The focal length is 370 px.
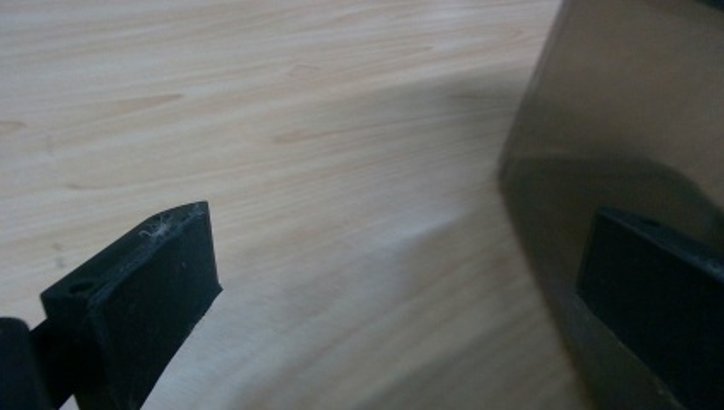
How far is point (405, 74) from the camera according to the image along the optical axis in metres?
0.250

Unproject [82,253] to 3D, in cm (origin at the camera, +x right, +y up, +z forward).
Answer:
(-10.7, -1.8, 14.1)

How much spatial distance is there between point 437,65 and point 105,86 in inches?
8.17

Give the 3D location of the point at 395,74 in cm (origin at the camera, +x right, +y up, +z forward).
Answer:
(2.2, 8.8, 24.8)

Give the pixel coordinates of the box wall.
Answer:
[615,128]

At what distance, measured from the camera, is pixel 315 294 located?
142 mm

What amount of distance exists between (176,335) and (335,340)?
6.7 centimetres

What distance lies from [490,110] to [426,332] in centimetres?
15.6

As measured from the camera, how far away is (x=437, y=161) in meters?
0.198

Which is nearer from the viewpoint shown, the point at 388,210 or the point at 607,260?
the point at 607,260

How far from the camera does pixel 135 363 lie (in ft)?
0.208

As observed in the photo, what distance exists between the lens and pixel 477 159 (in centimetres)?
20.3

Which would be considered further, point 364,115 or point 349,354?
point 364,115

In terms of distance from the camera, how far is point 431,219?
0.565 ft

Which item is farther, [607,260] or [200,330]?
[200,330]

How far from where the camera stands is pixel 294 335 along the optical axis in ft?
0.429

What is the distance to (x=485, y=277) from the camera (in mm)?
156

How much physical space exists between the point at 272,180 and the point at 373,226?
0.174ft
